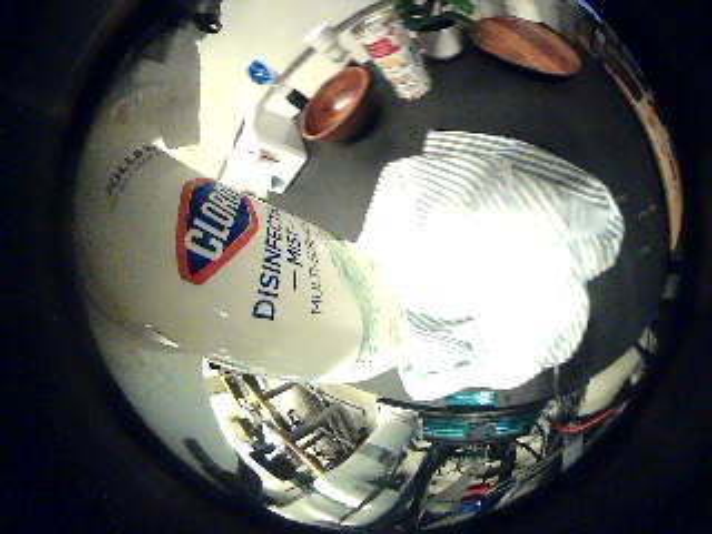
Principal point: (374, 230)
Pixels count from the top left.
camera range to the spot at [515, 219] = 15 cm
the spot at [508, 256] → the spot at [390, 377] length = 31 cm
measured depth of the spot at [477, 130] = 23 cm
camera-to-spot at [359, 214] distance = 33 cm
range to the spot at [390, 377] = 26 cm
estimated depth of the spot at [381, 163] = 32 cm
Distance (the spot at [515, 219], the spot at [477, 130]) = 17 cm
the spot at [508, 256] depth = 17 cm
